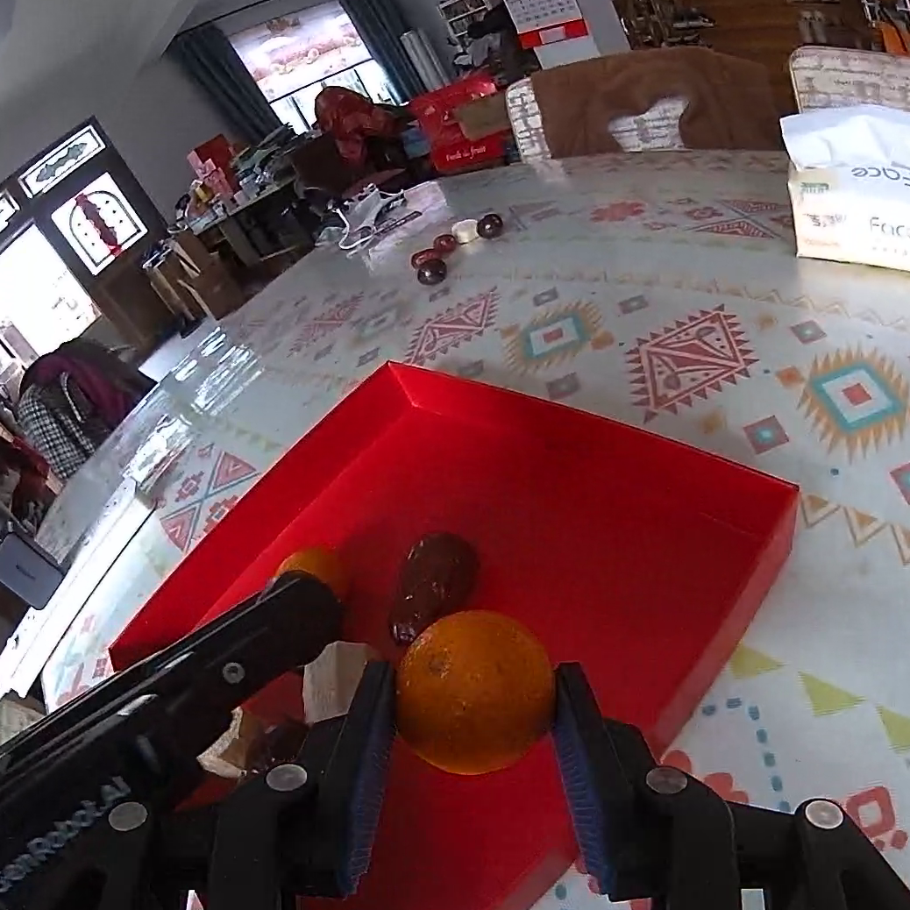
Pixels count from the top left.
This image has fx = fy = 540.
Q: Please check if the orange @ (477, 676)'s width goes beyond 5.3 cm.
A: Nope
